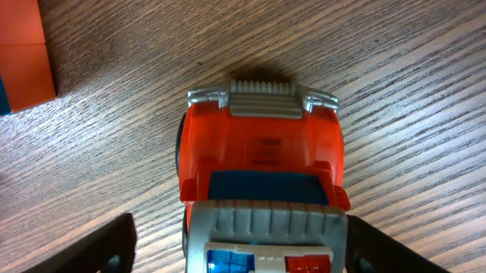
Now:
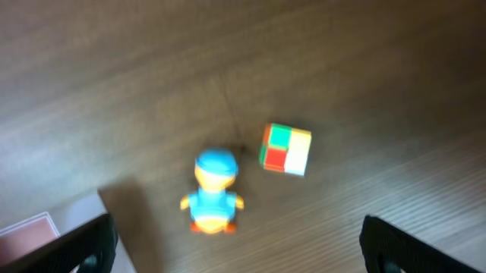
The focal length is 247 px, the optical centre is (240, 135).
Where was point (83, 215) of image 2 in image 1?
out of view
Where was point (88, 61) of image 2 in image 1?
out of view
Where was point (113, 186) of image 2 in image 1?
out of view
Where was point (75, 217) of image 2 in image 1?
out of view
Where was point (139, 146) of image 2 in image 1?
out of view
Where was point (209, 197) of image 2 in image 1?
out of view
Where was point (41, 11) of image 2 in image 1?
out of view
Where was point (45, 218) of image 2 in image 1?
out of view
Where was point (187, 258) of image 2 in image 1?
out of view
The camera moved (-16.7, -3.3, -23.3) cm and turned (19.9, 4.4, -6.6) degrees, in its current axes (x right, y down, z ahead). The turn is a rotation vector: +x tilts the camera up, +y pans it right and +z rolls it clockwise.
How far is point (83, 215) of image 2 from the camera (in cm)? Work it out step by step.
In image 1: out of view, so can't triangulate
Depth by eye ≈ 33.5 cm
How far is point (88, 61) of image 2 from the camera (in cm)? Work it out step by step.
In image 1: out of view, so can't triangulate
Depth by eye ≈ 32.6 cm
